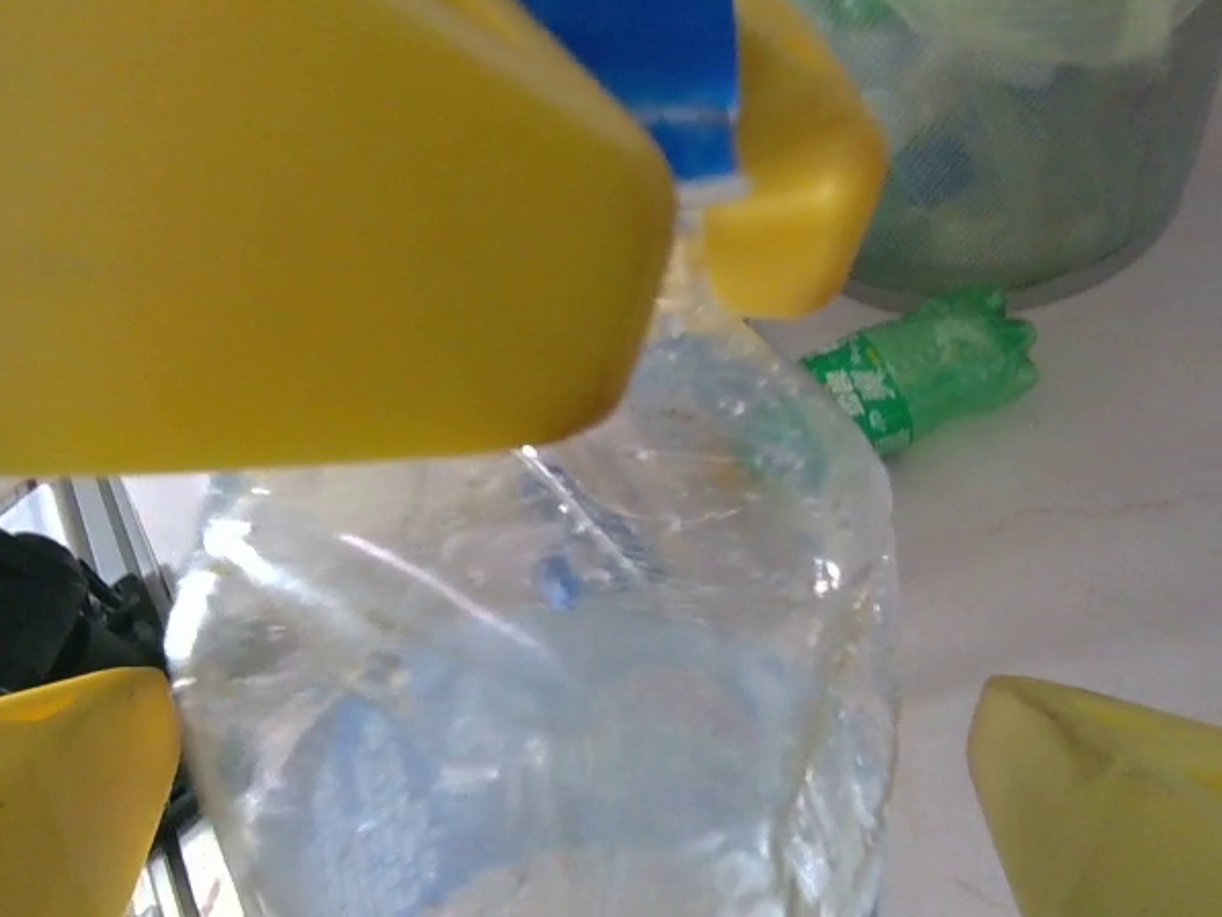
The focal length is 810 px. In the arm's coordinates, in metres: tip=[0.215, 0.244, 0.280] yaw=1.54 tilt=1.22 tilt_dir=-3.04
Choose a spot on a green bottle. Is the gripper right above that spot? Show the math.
Green bottle: at (927, 368)
Spot straight below the gripper: below the picture
Error right in the picture ≈ 0.096 m
Error up in the picture ≈ 0.228 m
Picture right, in the arm's axes = (cos(yaw), sin(yaw)) = (cos(1.54), sin(1.54)) = (0.031, 1.000)
Picture up, in the arm's axes = (-sin(yaw), cos(yaw)) = (-1.000, 0.031)
Move = error right * picture right + error up * picture up = 0.096 * (0.031, 1.000) + 0.228 * (-1.000, 0.031) = (-0.225, 0.103) m
Goal = tip + move = (0.215, 0.244) + (-0.225, 0.103) = (-0.010, 0.347) m
Length of the move = sqrt((-0.225)^2 + 0.103^2) = 0.247 m
Lined up (within 0.02 m)? 0.247 >= 0.02, so no
